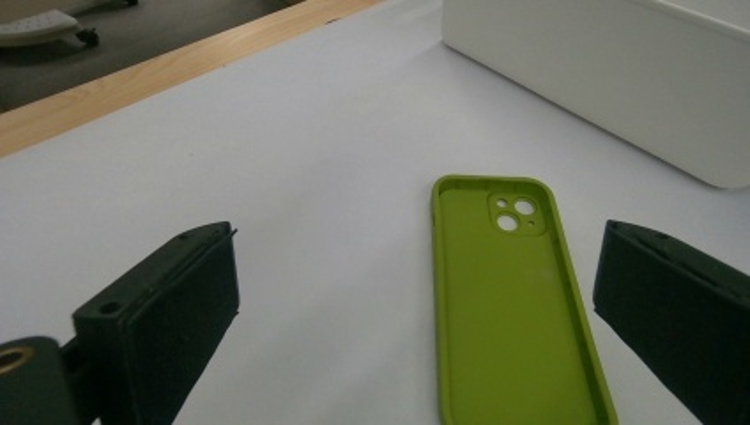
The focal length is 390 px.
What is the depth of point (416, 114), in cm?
30.3
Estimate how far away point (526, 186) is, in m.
0.250
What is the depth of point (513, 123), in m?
0.296
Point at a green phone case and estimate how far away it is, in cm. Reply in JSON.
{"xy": [519, 367], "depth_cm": 18.6}
